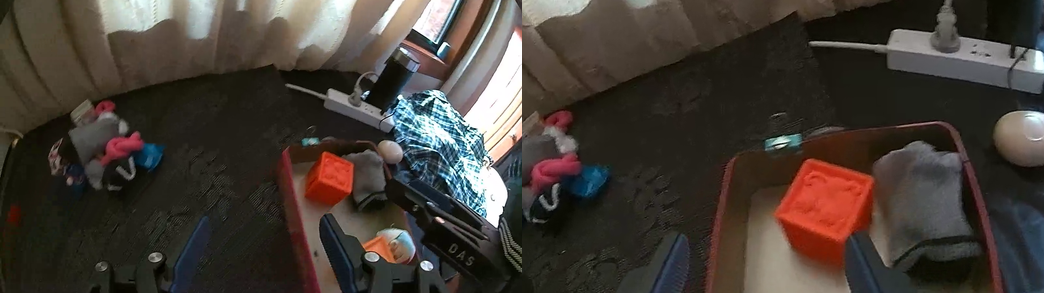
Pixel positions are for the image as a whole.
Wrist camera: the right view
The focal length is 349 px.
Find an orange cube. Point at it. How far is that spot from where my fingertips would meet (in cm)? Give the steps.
Where the fingertips would meet: pixel (768, 244), depth: about 12.9 cm
Orange cube: pixel (822, 209), depth: about 22.5 cm
Ahead = object depth - fingertip depth = 22.5 - 12.9 = 9.6 cm
Right of the fingertips: about 3.7 cm
Down from the fingertips: about 0.4 cm
Straight-line distance = sqrt(ahead^2 + right^2 + down^2) = sqrt(9.6^2 + 3.7^2 + 0.4^2) = 10.3 cm
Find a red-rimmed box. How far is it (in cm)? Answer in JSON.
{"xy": [715, 249], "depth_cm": 22.3}
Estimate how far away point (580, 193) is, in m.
0.362
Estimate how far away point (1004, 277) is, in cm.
20.1
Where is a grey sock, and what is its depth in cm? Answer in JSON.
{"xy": [925, 204], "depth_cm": 20.3}
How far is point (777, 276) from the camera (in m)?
0.257
